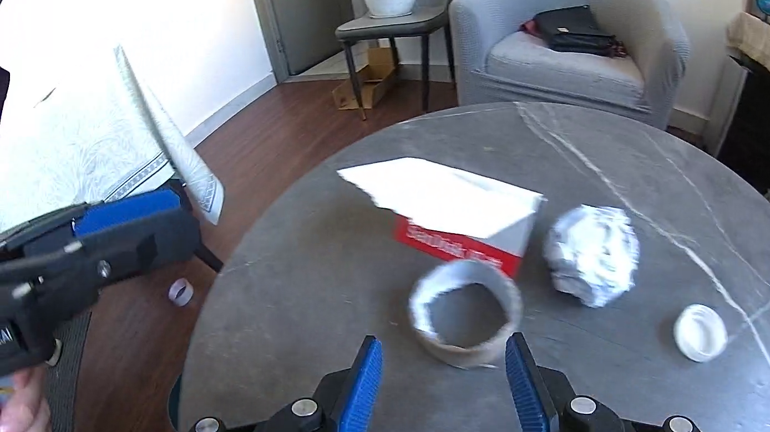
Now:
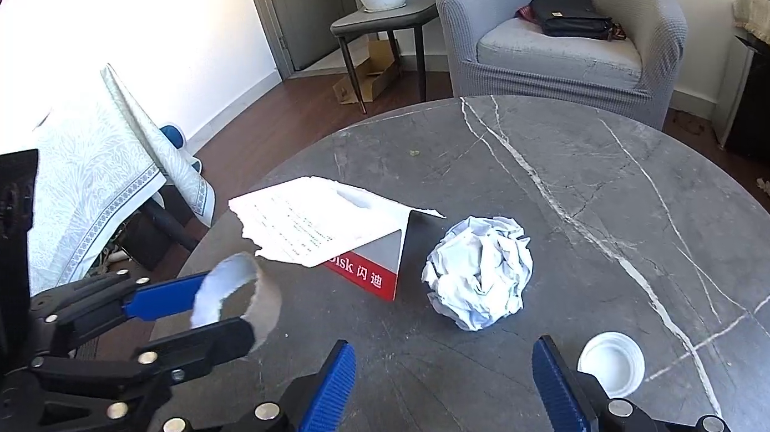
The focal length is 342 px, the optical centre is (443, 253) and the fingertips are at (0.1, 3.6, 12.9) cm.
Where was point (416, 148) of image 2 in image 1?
[489, 144]
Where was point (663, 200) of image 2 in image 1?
[706, 203]
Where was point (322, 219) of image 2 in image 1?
[455, 195]
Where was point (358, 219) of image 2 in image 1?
[485, 199]
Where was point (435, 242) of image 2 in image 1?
[547, 228]
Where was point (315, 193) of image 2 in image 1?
[431, 172]
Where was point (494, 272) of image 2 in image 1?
[621, 251]
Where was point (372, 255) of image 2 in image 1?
[490, 238]
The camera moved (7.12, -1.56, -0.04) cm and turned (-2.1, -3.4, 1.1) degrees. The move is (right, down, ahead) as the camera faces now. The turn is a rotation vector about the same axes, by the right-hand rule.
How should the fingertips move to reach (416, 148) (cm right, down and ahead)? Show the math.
In image 1: (489, 144)
Lens distortion: small
Without the rotation = (489, 144) rotated by (2.1, 3.4, -1.1) degrees = (508, 128)
Shift in x = 508 - 416 = 92 px
Pixels from centre = 508 - 443 = 65 px
Depth = (focal length * move right - pixels from centre * move ahead) / shift = (342 * 7.12 - 65 * (-0.04)) / 92 = (2435.04 - (-2.6)) / 92 = 2437.64 / 92 = 26.5 cm
Right of the camera ≈ -2.1 cm
Down from the camera ≈ -8.5 cm
From the fingertips = (right, down, depth) - fingertips = (-2.1, -8.5, 26.5) - (0.1, 3.6, 12.9) = (-2.2, -12.1, 13.6) cm
Between the fingers? no
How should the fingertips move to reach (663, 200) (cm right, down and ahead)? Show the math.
In image 1: (706, 203)
Lens distortion: too large to triangulate
Depth ≈ 19.6 cm
Right of the camera ≈ 15.0 cm
Down from the camera ≈ -3.6 cm
From the fingertips = (right, down, depth) - fingertips = (15.0, -3.6, 19.6) - (0.1, 3.6, 12.9) = (14.9, -7.2, 6.7) cm
Between the fingers? no
